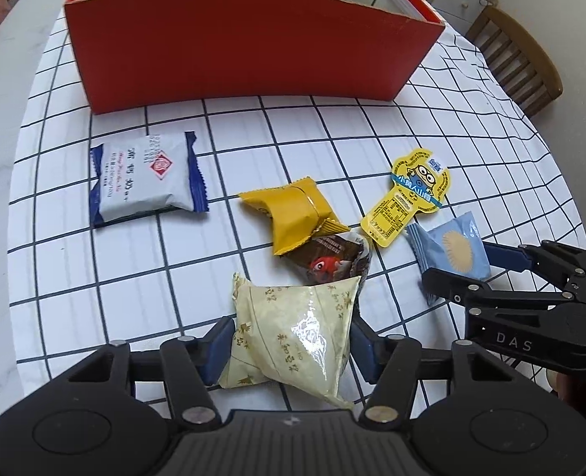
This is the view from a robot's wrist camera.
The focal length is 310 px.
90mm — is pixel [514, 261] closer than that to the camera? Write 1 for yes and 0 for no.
0
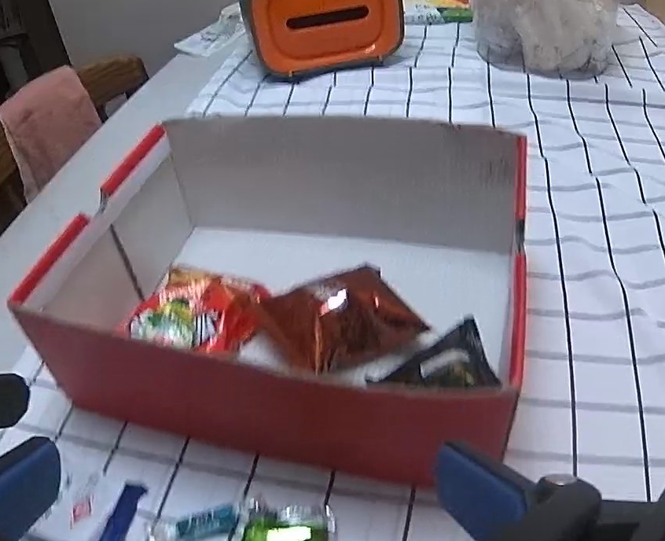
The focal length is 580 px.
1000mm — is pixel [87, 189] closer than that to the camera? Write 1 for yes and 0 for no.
1
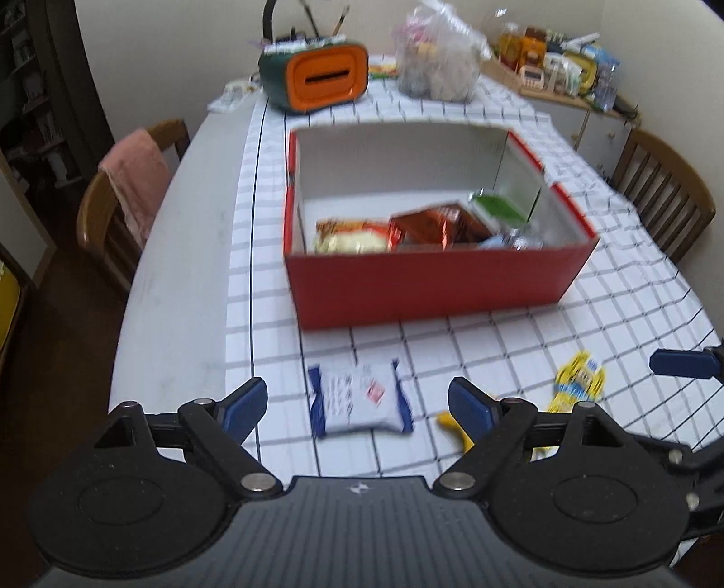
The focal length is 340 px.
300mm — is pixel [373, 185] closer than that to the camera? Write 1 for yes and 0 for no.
0
